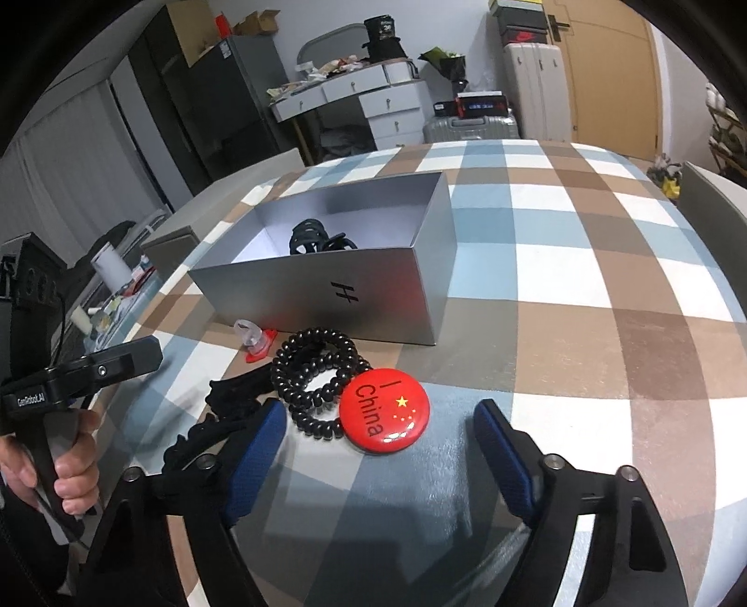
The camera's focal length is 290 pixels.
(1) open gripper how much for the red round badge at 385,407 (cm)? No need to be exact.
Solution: 4 centimeters wide.
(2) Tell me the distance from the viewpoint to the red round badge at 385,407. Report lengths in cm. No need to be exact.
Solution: I'd estimate 13 centimeters.
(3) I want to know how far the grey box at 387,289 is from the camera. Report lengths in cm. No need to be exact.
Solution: 13 centimeters, roughly.
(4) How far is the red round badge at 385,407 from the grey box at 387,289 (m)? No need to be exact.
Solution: The distance is about 0.05 meters.
